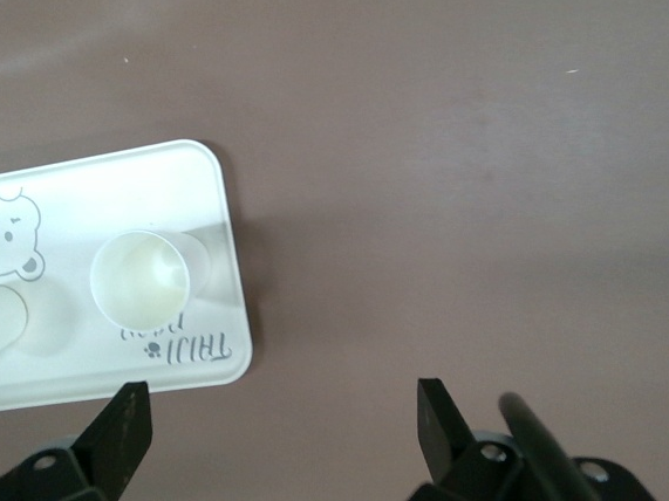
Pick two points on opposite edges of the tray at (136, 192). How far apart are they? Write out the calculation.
True span: about 22.5 cm
Opposite edges: (69, 161), (98, 398)
Apparent span = sqrt((98 - 69)^2 + (398 - 161)^2) = 239 px
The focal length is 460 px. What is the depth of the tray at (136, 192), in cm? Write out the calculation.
Depth = focal length * true span / apparent span = 460 * 22.5 / 239 = 43.3 cm
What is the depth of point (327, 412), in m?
0.409
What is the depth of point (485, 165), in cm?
38.1
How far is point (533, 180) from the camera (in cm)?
37.7
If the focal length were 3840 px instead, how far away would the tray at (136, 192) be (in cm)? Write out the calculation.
Depth = focal length * true span / apparent span = 3840 * 22.5 / 239 = 361.5 cm
